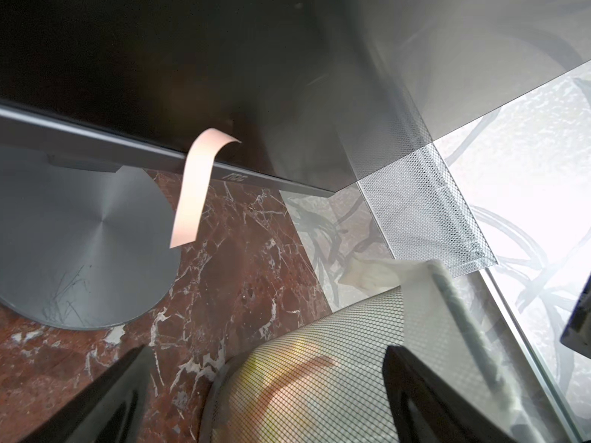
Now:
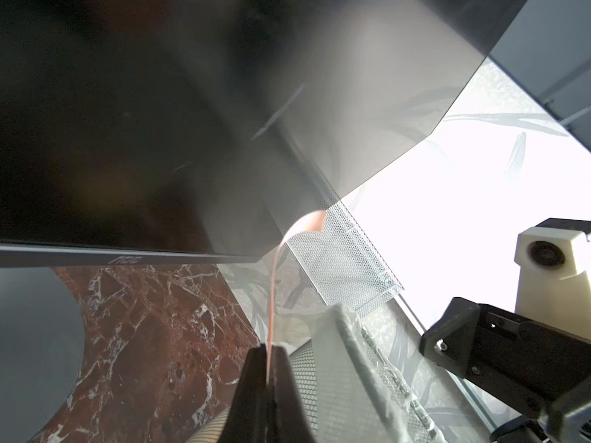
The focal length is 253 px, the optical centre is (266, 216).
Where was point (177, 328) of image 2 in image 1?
[250, 254]
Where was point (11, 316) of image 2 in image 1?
[131, 215]
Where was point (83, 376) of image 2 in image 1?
[180, 275]
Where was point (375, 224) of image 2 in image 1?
[474, 186]
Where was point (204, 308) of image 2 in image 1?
[273, 242]
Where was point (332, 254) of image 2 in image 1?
[411, 212]
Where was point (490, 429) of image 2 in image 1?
[566, 429]
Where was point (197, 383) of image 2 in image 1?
[264, 304]
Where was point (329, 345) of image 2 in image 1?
[423, 298]
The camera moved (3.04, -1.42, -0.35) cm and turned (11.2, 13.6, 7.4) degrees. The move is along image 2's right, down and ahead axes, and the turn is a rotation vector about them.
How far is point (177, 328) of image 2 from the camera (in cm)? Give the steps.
Match in image 1: (250, 254)
Lens distortion: small, but non-square pixels can throw off triangulation
Depth by eye ≈ 45.1 cm
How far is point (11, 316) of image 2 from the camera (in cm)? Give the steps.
Match in image 1: (131, 215)
Lens distortion: small, but non-square pixels can throw off triangulation
Depth by eye ≈ 24.3 cm
